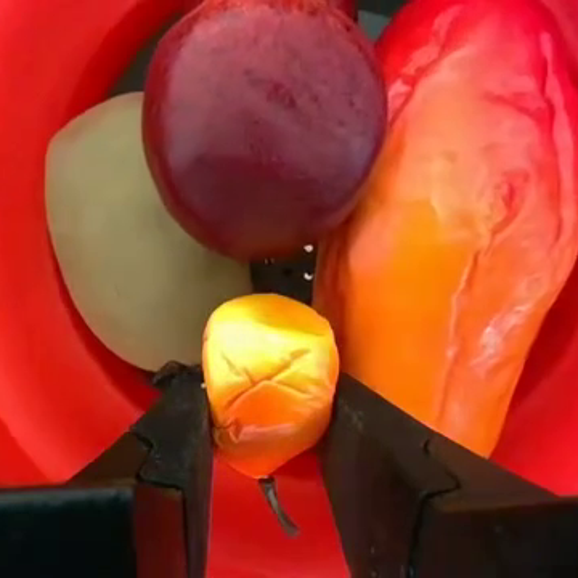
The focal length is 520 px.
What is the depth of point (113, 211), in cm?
12.0
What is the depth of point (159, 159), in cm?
9.3
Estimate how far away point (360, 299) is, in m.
0.11
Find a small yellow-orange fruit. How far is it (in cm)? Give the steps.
Position in the image: (270, 382)
Edges: (270, 294), (270, 474)
Apparent size = 474 − 294 = 180 px
Real size ≈ 3.4 cm
Distance = focal length × real size ÷ apparent size = 520 × 3.4 ÷ 180 = 9.8 cm
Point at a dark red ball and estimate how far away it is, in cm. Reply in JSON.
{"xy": [265, 129], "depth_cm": 8.5}
